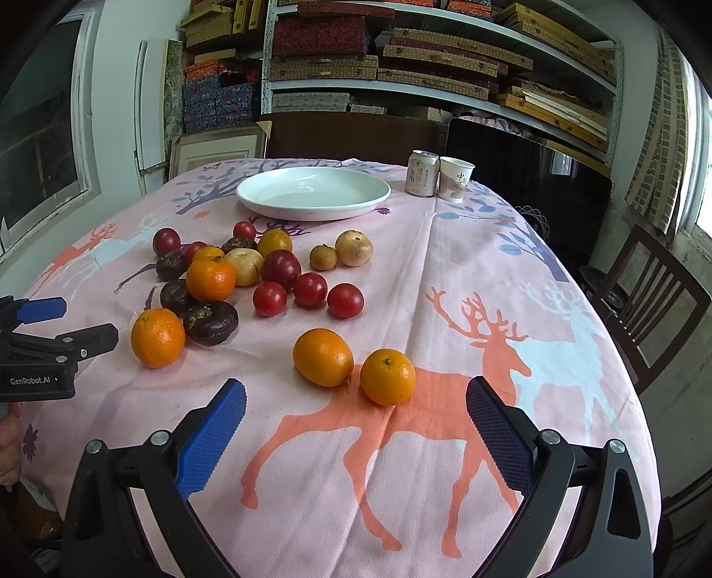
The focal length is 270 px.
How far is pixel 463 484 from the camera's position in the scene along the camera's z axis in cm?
12.5

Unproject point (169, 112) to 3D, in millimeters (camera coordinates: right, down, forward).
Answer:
(-1108, -1126, 1025)

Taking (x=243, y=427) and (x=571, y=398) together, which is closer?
(x=243, y=427)

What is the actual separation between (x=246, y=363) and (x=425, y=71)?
54.61 inches

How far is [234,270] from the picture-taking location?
23.6 cm

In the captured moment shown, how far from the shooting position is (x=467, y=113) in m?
1.038

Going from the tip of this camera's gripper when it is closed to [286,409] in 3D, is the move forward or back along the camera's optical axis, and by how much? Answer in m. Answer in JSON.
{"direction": "forward", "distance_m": 0.031}

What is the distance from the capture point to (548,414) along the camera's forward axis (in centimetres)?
15.9

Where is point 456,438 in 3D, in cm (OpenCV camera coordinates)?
(6.2, 8.6, 15.0)

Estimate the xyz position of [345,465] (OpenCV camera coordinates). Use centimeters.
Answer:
(-0.7, 9.1, 13.5)

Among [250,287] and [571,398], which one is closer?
[571,398]

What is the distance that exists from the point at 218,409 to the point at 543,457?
4.24 inches

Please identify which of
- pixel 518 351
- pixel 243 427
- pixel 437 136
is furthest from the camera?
pixel 437 136

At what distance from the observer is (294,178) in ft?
1.627

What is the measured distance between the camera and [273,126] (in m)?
1.118

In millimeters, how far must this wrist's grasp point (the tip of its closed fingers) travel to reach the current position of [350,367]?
45

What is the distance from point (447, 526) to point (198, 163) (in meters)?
1.670

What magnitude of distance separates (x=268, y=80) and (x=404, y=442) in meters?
1.528

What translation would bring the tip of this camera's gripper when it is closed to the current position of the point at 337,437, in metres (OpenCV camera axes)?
(-0.013, 0.043, 0.020)

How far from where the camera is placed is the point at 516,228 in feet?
1.313

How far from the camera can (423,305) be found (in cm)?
24.7

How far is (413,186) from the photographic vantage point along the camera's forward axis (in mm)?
506

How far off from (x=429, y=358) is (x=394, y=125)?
121.9 centimetres

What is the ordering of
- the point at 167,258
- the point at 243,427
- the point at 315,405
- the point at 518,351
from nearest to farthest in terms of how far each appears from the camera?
1. the point at 243,427
2. the point at 315,405
3. the point at 518,351
4. the point at 167,258

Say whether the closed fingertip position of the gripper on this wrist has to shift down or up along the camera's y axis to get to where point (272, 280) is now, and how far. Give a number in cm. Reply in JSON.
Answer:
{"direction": "up", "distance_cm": 5.6}

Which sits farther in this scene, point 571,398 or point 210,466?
point 571,398

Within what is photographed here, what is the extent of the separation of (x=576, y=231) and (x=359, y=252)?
1411 millimetres
